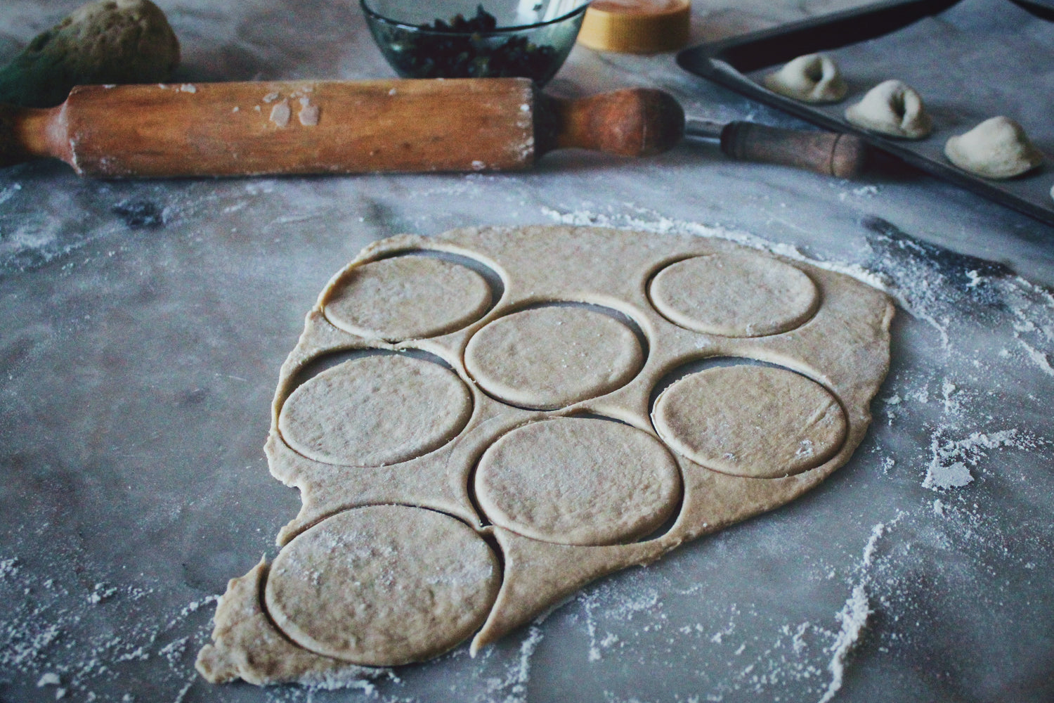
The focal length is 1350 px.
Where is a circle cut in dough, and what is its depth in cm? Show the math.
Location: (384, 585)
Edges: (263, 595), (499, 574)
Span in the image = √((499 − 263)² + (595 − 574)²) = 237 px
Real span ≈ 9.1 cm
Depth = focal length × real span ÷ span in the image = 1350 × 9.1 ÷ 237 = 51.8 cm
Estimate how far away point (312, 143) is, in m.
0.74
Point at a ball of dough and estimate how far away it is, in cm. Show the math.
Location: (994, 150)
Edges: (944, 147), (1041, 153)
Span in the image = √((1041 − 944)² + (153 − 147)²) = 97 px
Real span ≈ 5.2 cm
Depth = focal length × real span ÷ span in the image = 1350 × 5.2 ÷ 97 = 72.4 cm
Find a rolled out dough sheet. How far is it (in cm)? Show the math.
Location: (535, 432)
Edges: (198, 659), (873, 290)
Span in the image = √((873 − 198)² + (659 − 290)²) = 769 px
Real span ≈ 33.0 cm
Depth = focal length × real span ÷ span in the image = 1350 × 33.0 ÷ 769 = 57.9 cm
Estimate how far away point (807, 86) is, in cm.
82.0
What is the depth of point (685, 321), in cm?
63.6
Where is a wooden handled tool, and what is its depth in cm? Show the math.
Location: (786, 145)
Edges: (685, 129), (866, 160)
Span in the image = √((866 − 685)² + (160 − 129)²) = 184 px
Real span ≈ 10.3 cm
Depth = focal length × real span ÷ span in the image = 1350 × 10.3 ÷ 184 = 75.6 cm
